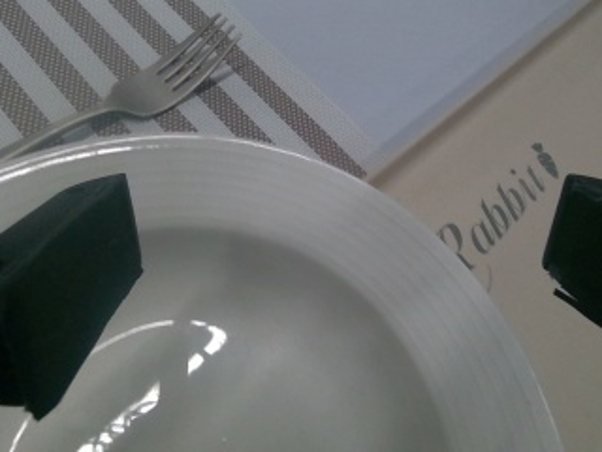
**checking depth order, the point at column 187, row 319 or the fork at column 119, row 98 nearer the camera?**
That would be the point at column 187, row 319.

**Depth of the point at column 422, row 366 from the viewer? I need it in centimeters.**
Approximately 12.4 centimeters.

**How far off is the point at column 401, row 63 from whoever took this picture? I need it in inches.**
I'd estimate 8.4 inches.

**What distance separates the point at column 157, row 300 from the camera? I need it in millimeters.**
The camera is 137 millimeters from the point at column 157, row 300.

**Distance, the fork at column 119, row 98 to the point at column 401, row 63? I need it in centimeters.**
Estimated: 13.9 centimeters.

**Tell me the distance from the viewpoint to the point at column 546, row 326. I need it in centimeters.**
16.0 centimeters, roughly.

